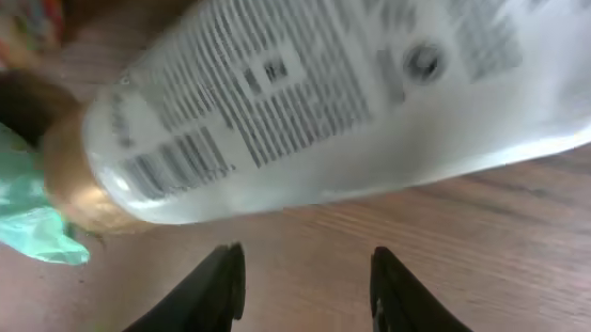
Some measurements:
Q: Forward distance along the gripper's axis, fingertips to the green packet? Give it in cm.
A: 5.5
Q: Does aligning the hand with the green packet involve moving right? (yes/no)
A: no
